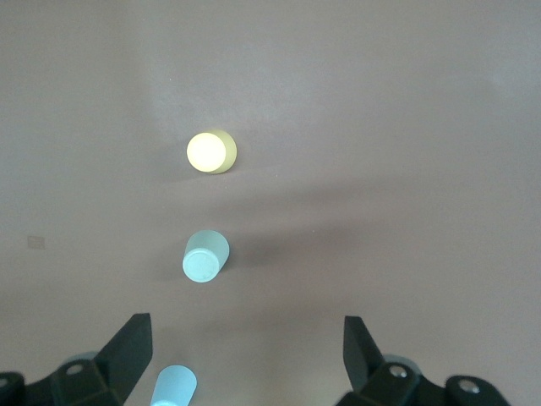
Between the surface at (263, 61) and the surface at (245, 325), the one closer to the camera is the surface at (263, 61).
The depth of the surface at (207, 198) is fifty-seven centimetres.
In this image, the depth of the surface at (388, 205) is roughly fifty-eight centimetres.
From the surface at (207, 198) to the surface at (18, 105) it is thirty-four centimetres.
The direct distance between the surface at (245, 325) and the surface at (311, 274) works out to sixteen centimetres.
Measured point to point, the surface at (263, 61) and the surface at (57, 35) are thirty-three centimetres apart.
